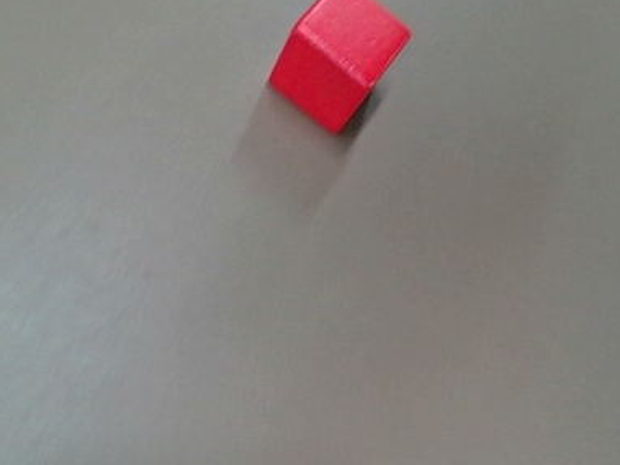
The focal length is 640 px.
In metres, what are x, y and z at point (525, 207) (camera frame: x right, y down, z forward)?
(0.131, -0.015, 0.390)

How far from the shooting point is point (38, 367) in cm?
26.2

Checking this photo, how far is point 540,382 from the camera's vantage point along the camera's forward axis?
0.35 metres

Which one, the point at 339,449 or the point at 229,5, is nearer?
the point at 339,449

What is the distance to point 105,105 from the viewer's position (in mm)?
318

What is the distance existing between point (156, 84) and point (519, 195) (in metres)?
0.22

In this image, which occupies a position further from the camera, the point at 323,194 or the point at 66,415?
the point at 323,194

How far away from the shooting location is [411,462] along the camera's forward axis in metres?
0.30

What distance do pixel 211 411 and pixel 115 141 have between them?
139 mm

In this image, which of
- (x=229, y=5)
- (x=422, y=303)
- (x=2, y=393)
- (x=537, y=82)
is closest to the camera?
(x=2, y=393)

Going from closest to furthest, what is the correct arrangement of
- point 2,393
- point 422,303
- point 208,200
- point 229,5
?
point 2,393 < point 208,200 < point 422,303 < point 229,5

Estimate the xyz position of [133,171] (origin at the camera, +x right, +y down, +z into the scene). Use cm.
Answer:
(-8.7, -3.0, 31.0)

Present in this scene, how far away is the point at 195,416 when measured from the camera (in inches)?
10.91

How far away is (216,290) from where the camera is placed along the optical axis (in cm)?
30.3

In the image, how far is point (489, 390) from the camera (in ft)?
1.10

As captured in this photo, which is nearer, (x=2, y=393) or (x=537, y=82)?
(x=2, y=393)

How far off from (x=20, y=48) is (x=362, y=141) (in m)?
0.18

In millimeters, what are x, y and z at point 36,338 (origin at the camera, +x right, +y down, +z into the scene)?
(-118, 45, 266)

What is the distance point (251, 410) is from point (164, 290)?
6.9 cm

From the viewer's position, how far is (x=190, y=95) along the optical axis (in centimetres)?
33.7

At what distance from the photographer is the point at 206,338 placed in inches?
11.51

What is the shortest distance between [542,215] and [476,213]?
4.8cm

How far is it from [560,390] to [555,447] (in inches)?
1.26
